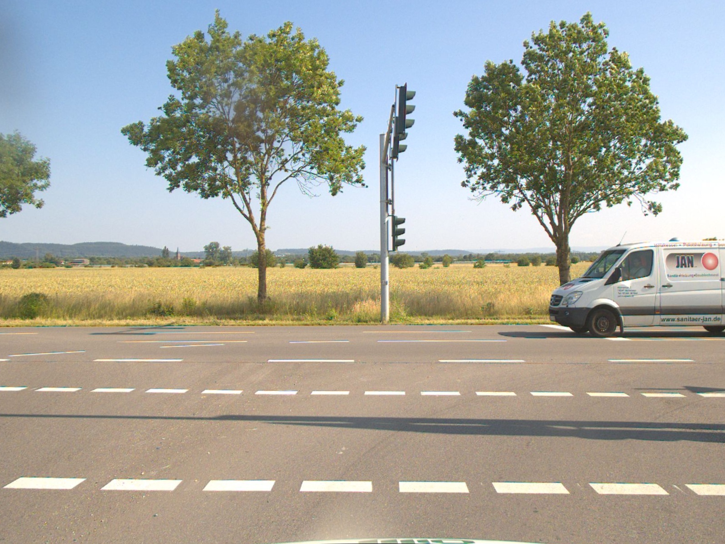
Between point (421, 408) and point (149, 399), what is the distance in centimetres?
322

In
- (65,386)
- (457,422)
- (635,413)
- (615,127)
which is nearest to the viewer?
(457,422)

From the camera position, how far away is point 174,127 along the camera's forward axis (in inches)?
1274

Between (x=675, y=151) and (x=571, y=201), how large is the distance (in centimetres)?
549

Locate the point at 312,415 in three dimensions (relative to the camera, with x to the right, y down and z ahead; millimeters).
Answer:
(-527, 1446, 7777)

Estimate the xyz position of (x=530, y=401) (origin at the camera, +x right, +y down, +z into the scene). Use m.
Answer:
(1.96, 1.45, 8.51)

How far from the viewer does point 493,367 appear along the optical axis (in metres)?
11.7

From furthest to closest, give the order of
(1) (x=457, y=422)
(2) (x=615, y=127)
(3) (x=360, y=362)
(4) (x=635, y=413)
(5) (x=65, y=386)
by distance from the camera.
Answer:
(2) (x=615, y=127) → (3) (x=360, y=362) → (5) (x=65, y=386) → (4) (x=635, y=413) → (1) (x=457, y=422)

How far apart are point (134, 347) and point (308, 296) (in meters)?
23.6

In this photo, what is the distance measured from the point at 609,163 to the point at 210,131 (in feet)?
59.2

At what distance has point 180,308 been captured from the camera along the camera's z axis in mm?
33595

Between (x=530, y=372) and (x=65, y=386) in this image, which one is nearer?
(x=65, y=386)

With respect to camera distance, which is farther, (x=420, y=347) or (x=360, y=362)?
(x=420, y=347)

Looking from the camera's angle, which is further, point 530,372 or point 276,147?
point 276,147

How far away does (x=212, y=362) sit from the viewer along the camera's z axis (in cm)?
1258

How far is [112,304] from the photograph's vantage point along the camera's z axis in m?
33.6

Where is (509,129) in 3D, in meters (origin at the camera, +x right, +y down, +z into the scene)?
(6.59, -6.09, 32.71)

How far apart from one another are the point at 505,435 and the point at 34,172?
3454 cm

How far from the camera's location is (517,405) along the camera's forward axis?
27.2ft

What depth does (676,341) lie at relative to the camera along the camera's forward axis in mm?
16386

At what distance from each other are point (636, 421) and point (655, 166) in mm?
25981

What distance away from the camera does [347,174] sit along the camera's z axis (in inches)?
1329

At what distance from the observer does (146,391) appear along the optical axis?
30.4ft
